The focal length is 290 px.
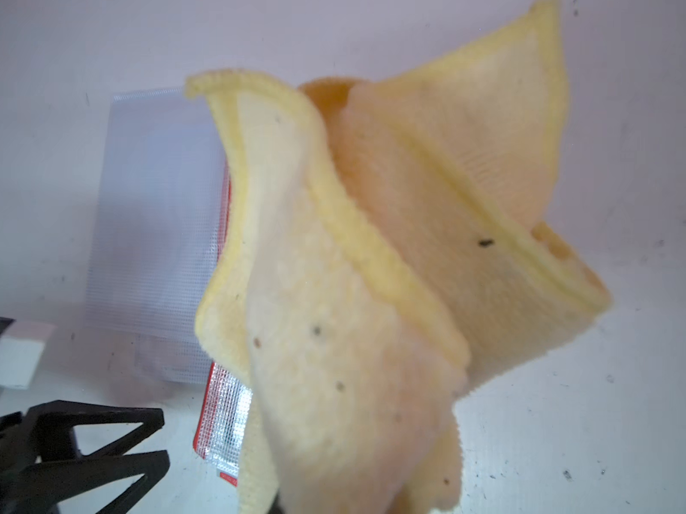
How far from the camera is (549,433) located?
0.725ft

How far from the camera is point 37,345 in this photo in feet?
0.574

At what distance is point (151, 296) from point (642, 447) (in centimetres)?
43.0

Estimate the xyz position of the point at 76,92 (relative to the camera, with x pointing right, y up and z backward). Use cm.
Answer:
(-33.3, 19.1, -35.0)

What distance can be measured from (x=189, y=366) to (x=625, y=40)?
1.539 feet

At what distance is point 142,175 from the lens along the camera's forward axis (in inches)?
12.42

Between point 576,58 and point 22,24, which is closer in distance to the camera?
point 576,58

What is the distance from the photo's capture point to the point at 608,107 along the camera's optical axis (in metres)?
0.239

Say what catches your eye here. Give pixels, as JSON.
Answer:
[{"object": "cloth", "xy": [380, 289]}]

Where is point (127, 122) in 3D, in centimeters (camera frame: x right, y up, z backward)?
(-25.0, 14.6, -32.8)

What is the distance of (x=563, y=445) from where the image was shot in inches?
8.60

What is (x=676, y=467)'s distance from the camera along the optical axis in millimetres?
206

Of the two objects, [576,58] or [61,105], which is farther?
[61,105]

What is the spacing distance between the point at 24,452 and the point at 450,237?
29.1cm

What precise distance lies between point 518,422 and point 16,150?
0.621 metres

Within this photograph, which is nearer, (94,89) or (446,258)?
(446,258)

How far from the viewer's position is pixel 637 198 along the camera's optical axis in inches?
8.97

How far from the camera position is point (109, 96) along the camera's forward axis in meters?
0.338
